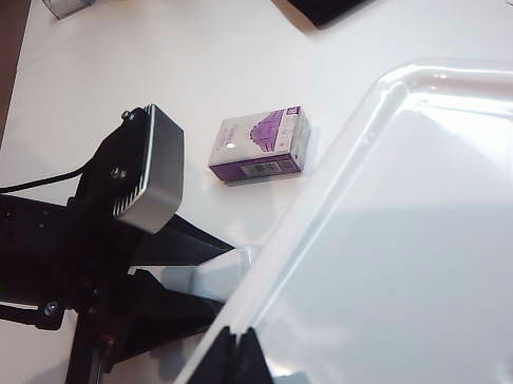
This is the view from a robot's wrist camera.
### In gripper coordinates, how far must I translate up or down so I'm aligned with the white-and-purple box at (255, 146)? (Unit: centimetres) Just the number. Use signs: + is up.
-10.8

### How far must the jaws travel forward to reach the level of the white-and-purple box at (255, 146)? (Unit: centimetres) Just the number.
26.9

